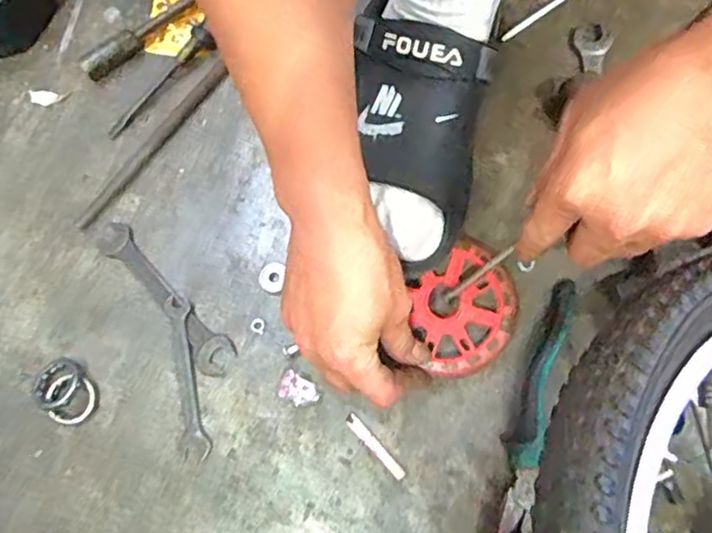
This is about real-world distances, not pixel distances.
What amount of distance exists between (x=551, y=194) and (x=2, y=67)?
0.458m

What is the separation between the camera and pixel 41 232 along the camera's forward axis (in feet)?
1.577

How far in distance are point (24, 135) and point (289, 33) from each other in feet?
1.086

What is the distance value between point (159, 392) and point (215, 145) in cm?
19.8

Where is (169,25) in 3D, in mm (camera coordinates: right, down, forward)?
(-157, -203, 519)

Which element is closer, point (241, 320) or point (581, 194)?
point (581, 194)

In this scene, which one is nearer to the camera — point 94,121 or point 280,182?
point 280,182

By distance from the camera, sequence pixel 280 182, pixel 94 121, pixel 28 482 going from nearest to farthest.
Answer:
pixel 280 182 < pixel 28 482 < pixel 94 121

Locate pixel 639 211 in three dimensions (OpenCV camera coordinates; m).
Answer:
(0.139, -0.027, 0.303)

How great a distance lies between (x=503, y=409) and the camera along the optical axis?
0.445 metres

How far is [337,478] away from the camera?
438 mm

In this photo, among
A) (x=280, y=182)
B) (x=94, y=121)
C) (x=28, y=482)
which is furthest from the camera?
(x=94, y=121)

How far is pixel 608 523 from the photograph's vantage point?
259 mm

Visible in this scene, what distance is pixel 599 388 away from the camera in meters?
0.285

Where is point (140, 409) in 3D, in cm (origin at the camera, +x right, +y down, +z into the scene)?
(-15.7, 10.5, 45.1)

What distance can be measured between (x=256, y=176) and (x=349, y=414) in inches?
7.81

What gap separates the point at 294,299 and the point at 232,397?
0.114 m

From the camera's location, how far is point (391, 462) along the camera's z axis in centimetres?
44.0

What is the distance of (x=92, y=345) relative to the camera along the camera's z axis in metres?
0.462

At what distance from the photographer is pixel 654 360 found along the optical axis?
0.292 meters

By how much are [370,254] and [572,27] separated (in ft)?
0.964

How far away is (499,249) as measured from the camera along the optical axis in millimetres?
468

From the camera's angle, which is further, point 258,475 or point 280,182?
point 258,475
